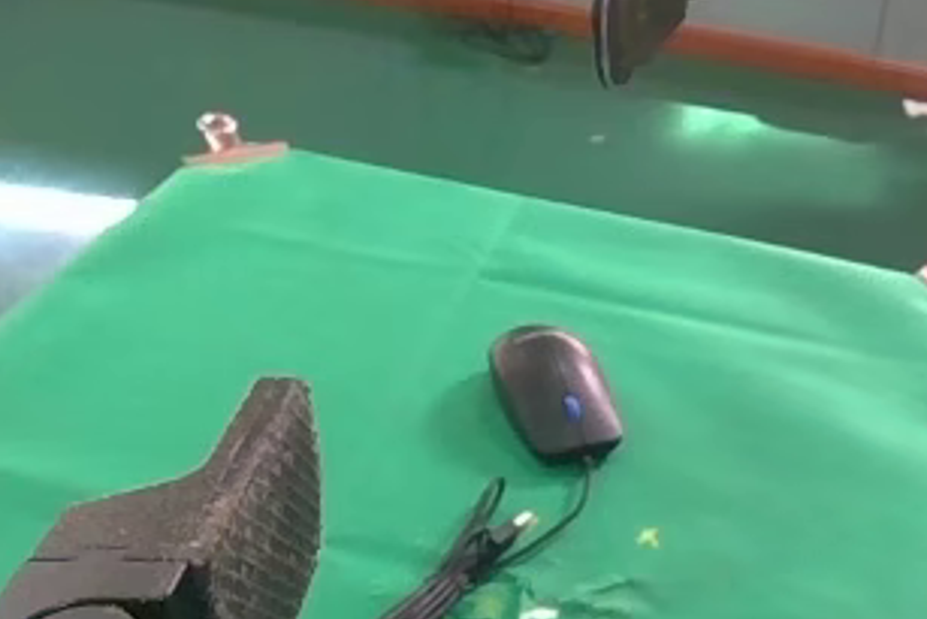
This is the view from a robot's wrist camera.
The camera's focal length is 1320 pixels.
* **true width of the mouse at column 554, row 391:** 5.7 cm
